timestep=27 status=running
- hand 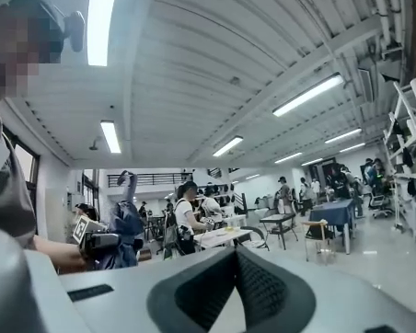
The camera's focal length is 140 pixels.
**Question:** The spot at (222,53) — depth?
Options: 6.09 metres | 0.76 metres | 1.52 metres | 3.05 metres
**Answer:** 1.52 metres

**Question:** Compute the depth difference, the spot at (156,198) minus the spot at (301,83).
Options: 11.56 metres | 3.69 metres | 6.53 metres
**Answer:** 3.69 metres

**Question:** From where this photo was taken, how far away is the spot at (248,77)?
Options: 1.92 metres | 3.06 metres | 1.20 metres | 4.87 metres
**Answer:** 1.92 metres

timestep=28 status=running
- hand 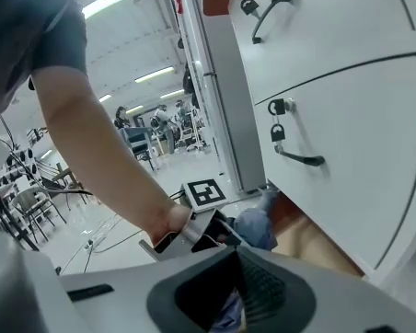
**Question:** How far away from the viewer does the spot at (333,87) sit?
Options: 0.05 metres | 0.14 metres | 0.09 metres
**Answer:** 0.09 metres

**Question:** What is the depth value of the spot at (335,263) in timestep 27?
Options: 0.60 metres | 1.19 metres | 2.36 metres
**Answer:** 1.19 metres

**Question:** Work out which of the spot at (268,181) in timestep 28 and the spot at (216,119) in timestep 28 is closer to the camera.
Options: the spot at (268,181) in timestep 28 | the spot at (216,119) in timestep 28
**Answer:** the spot at (268,181) in timestep 28

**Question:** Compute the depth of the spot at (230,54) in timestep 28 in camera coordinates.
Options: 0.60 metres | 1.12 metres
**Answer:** 0.60 metres

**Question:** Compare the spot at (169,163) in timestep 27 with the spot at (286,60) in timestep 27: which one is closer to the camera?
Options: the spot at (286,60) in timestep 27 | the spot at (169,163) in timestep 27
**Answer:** the spot at (286,60) in timestep 27

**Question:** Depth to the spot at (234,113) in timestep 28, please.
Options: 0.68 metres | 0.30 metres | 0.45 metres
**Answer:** 0.68 metres

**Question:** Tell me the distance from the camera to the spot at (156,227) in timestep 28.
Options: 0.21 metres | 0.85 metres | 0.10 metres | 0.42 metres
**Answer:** 0.21 metres

